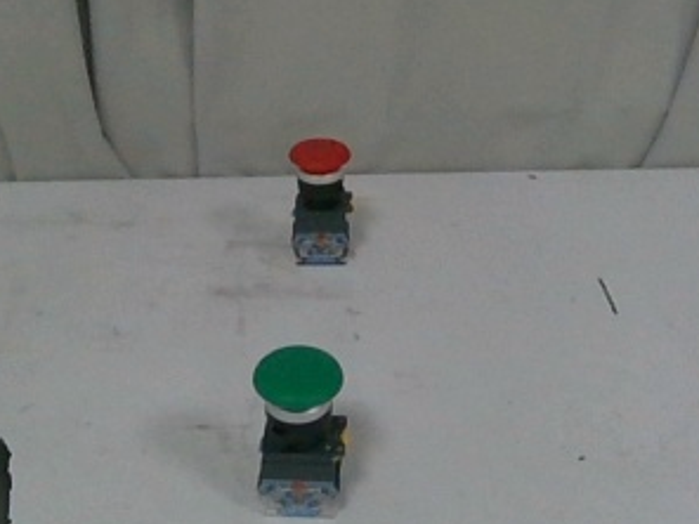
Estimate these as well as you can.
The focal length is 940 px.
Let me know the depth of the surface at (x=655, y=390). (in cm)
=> Approx. 51.1 centimetres.
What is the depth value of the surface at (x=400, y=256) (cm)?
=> Approx. 61.7 centimetres.
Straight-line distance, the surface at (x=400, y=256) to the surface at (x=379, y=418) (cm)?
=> Approx. 15.6 centimetres.
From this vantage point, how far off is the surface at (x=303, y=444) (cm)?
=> Approx. 40.5 centimetres.
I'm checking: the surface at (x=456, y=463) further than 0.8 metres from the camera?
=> No.
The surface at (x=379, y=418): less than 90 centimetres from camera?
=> Yes.
